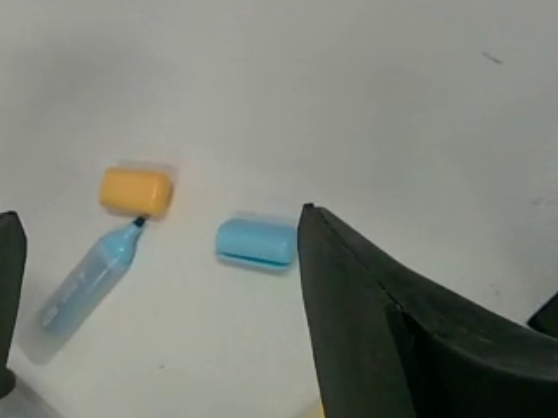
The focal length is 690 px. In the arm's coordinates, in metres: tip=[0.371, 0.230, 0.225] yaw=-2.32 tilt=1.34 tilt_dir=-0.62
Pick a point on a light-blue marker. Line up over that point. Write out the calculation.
Light-blue marker: pixel (105, 265)
Spot straight below the gripper: (389, 339)
Offset right in the picture: about -0.147 m
Offset up in the picture: about 0.051 m
Picture right, in the arm's axes = (cos(yaw), sin(yaw)) = (cos(-2.32), sin(-2.32)) = (-0.681, -0.732)
Picture up, in the arm's axes = (-sin(yaw), cos(yaw)) = (0.732, -0.681)
Move = offset right * picture right + offset up * picture up = -0.147 * (-0.681, -0.732) + 0.051 * (0.732, -0.681) = (0.137, 0.073) m
New position = tip + move = (0.371, 0.230) + (0.137, 0.073) = (0.508, 0.303) m
Length of the move = sqrt(0.137^2 + 0.073^2) = 0.155 m
Lined up before the move (within 0.02 m)? 0.155 >= 0.02, so no
